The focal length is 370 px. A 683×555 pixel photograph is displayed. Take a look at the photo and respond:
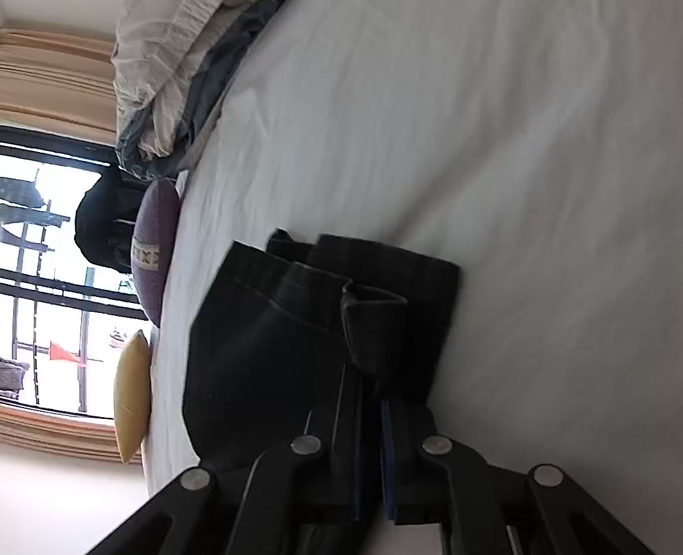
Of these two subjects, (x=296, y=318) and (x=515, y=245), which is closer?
(x=515, y=245)

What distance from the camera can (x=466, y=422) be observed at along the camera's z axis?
0.104 meters

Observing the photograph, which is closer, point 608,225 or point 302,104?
point 608,225

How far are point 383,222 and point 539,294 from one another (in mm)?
82

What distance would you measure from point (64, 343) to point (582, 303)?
422.8 cm

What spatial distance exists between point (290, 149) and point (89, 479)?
96.11 inches

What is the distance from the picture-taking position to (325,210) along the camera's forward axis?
0.207m

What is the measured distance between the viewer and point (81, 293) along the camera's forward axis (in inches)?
80.11

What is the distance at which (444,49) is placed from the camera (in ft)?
0.468

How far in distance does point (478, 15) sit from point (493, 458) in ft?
0.591

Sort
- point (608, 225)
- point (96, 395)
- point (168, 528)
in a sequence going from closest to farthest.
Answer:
point (168, 528), point (608, 225), point (96, 395)

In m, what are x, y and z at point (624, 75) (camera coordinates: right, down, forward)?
(0.084, -0.062, 0.071)

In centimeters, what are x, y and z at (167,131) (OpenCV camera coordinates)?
(-44.3, -36.6, 78.6)

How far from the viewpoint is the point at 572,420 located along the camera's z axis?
0.247 ft

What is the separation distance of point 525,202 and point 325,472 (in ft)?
0.311

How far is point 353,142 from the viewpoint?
196mm

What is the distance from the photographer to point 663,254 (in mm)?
62

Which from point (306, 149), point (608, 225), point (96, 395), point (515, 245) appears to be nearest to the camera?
point (608, 225)

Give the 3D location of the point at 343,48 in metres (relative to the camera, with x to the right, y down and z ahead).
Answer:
(-0.001, -0.176, 0.240)

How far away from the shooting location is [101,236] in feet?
5.737

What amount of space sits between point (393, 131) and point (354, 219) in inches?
1.90

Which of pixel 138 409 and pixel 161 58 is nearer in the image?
pixel 161 58

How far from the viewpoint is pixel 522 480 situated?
6.4 centimetres
